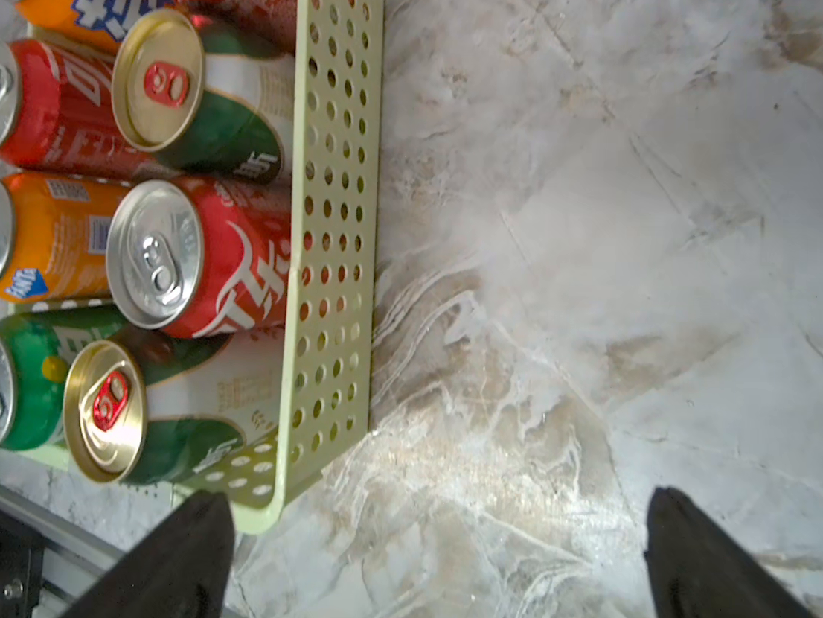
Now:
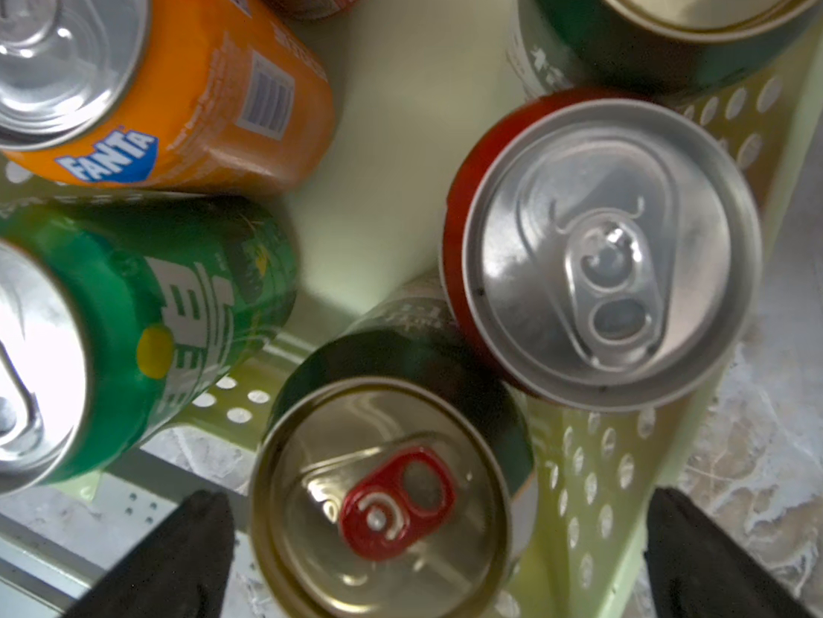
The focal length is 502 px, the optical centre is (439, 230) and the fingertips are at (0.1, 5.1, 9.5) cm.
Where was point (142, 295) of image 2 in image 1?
[49, 344]
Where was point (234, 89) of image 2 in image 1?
[77, 237]
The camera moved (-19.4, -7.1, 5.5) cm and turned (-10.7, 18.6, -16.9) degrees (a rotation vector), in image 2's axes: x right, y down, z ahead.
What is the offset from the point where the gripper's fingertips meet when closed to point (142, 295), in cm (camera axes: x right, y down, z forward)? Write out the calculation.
Match in image 1: (49, 344)
Lens distortion: small
Corrected for the turn = (49, 344) rotated by (10.7, -18.6, 16.9) degrees = (-324, 78)
Disparity in x = -324 - 142 = -466 px
Pixels from centre = -324 - 439 = -763 px
Depth = (focal length * move right - pixels from centre * move ahead) / disparity = (502 * (-19.4) - (-763) * 5.5) / (-466) = (-9738.8 - (-4196.5)) / (-466) = -5542.3 / (-466) = 11.9 cm
Right of the camera = (x - centre x) * depth / focal length = (142 - 439) * 11.9 / 502 = -7.0 cm
Down from the camera = (y - centre y) * depth / focal length = (295 - 230) * 11.9 / 502 = 1.5 cm
From the fingertips = (right, down, depth) - fingertips = (-7.0, 1.5, 11.9) - (0.1, 5.1, 9.5) = (-7.1, -3.6, 2.4) cm
Would closing now pinch that exact spot? no
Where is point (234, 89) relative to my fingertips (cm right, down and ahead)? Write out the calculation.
Match in image 1: (77, 237)
Lens distortion: small
Corrected for the turn = (77, 237) rotated by (10.7, -18.6, 16.9) degrees = (-249, -60)
Disparity in x = -249 - 234 = -483 px
Pixels from centre = -249 - 439 = -688 px
Depth = (focal length * move right - pixels from centre * move ahead) / disparity = (502 * (-19.4) - (-688) * 5.5) / (-483) = (-9738.8 - (-3784)) / (-483) = -5954.8 / (-483) = 12.3 cm
Right of the camera ≈ -5.0 cm
Down from the camera ≈ -3.2 cm
From the fingertips = (right, down, depth) - fingertips = (-5.0, -3.2, 12.3) - (0.1, 5.1, 9.5) = (-5.1, -8.3, 2.8) cm
Would closing now pinch that exact spot? no
